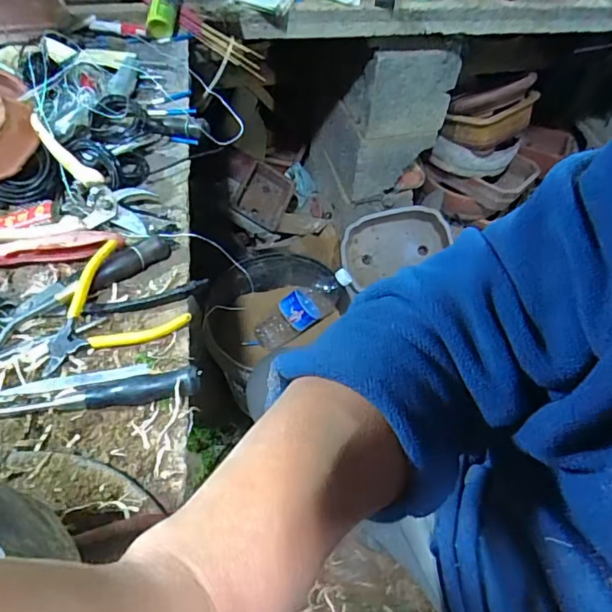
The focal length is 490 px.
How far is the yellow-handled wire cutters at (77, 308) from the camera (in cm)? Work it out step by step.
Endpoints: (42, 375), (190, 315)
Physical size ~ 13.7 cm
Size in pixels = sqrt((190 - 42)**2 + (375 - 315)**2) = 160 px
Distance from the camera = focal length * physical size / size in pixels = 490 * 13.7 / 160 = 42.0 cm
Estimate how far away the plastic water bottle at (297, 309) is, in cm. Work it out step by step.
Endpoints: (254, 343), (350, 274)
Physical size ~ 22.9 cm
Size in pixels = sqrt((350 - 254)**2 + (343 - 274)**2) = 118 px
Distance from the camera = focal length * physical size / size in pixels = 490 * 22.9 / 118 = 95.1 cm
